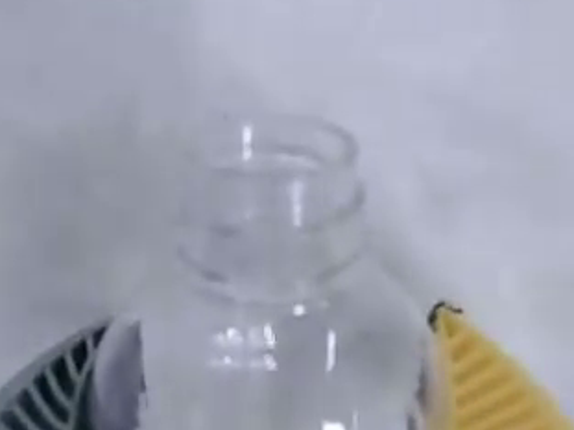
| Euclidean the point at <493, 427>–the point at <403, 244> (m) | 0.03 |
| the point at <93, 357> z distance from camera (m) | 0.14 |
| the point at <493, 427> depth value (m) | 0.12 |
